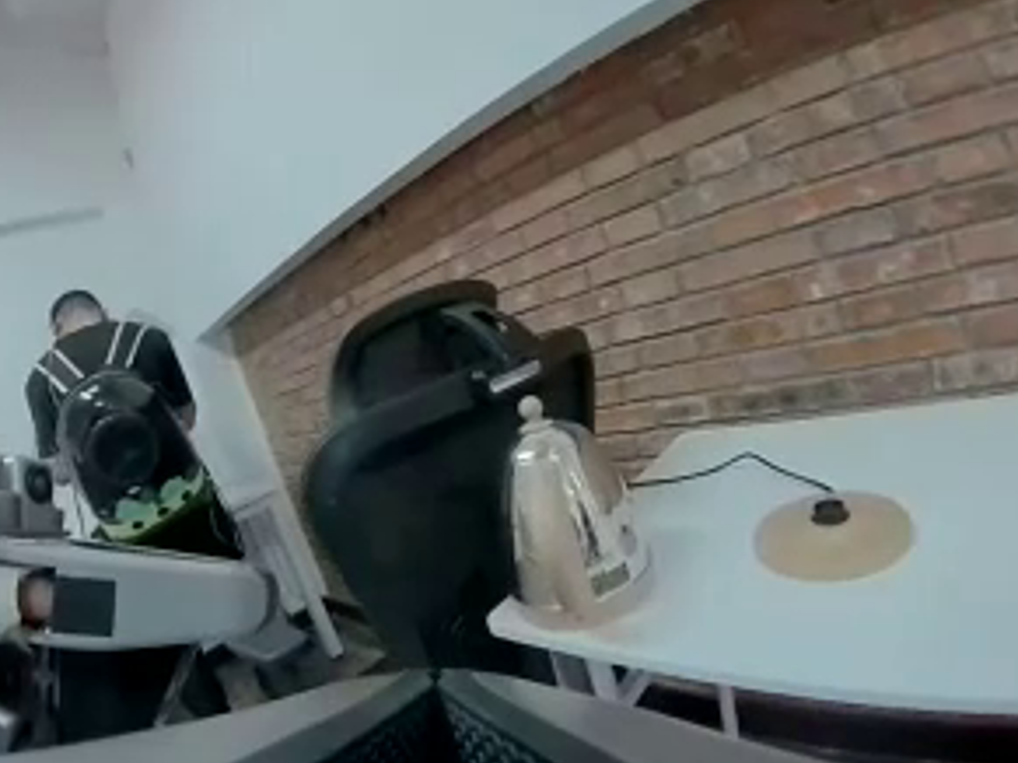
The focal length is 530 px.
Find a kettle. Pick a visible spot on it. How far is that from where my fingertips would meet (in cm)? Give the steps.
Where the fingertips would meet: at (416, 662), depth ≈ 10.7 cm
Kettle: at (575, 537), depth ≈ 49.2 cm
Ahead = object depth − fingertip depth = 49.2 − 10.7 = 38.5 cm
Right of the fingertips ≈ 12.7 cm
Down from the fingertips ≈ 6.5 cm
Distance = √(ahead² + right² + down²) = √(38.5² + 12.7² + 6.5²) = 41.1 cm
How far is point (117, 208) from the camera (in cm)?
218.5
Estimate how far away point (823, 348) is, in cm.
75.7
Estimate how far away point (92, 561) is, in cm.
16.5
